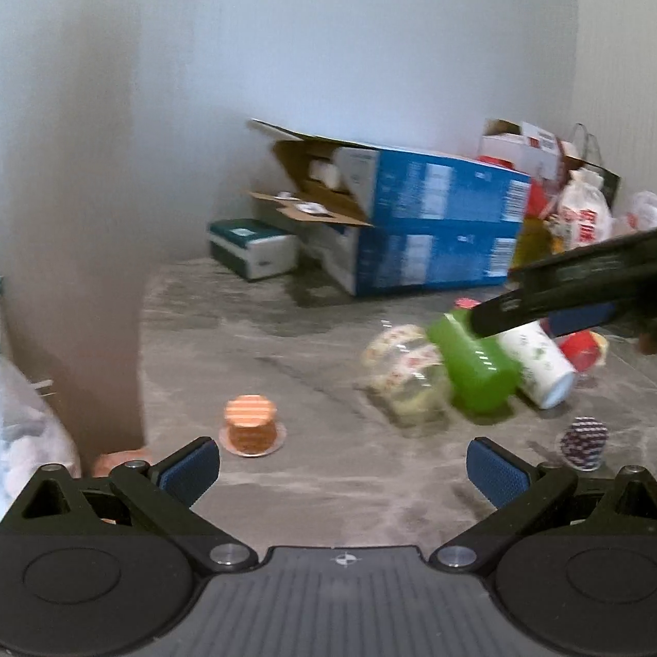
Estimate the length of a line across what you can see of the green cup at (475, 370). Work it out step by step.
Actual size ≈ 10.0 cm
Endpoints: (431, 325), (505, 402)
Apparent size = sqrt((505 - 431)^2 + (402 - 325)^2) = 107 px
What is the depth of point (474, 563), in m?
0.06
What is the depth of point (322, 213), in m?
0.48
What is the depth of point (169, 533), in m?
0.06
